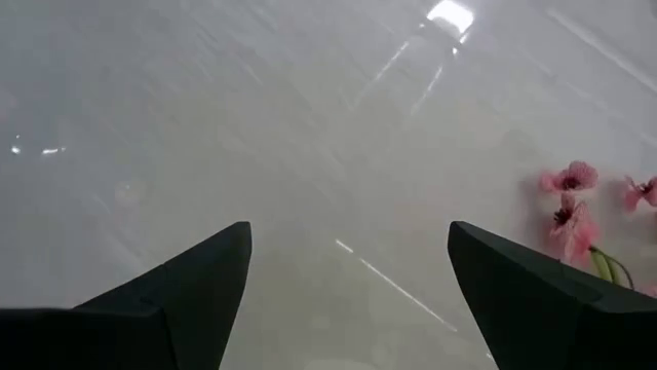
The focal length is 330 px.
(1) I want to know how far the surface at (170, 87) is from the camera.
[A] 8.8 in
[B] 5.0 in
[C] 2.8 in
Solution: A
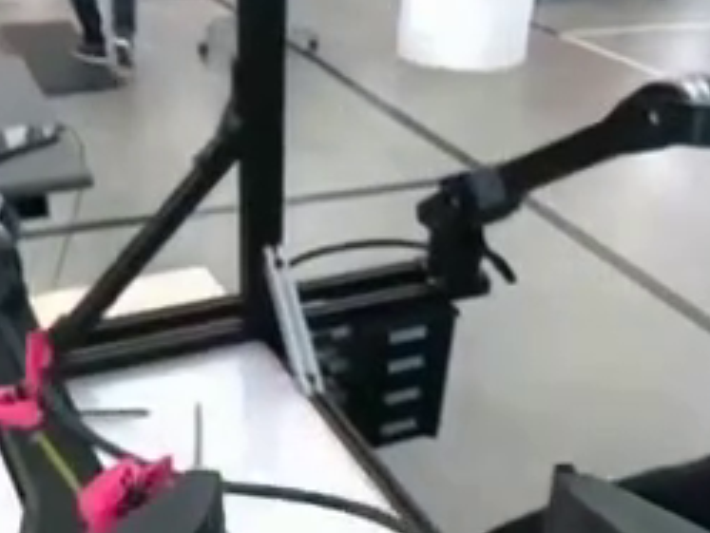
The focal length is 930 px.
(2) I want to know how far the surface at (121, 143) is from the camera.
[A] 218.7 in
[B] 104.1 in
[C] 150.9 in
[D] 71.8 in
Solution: C
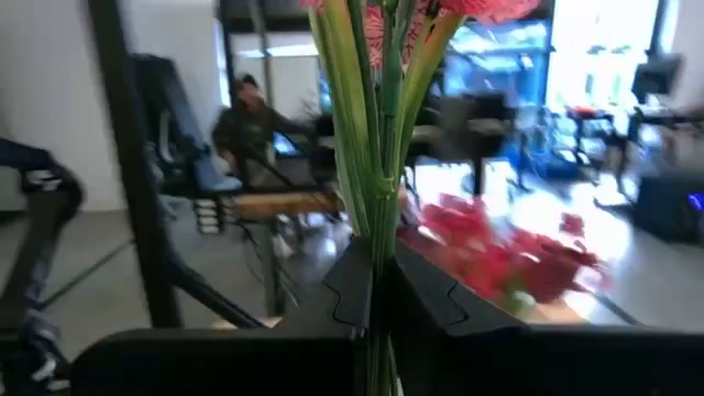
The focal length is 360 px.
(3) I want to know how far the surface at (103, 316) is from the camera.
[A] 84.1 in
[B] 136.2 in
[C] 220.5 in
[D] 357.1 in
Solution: A
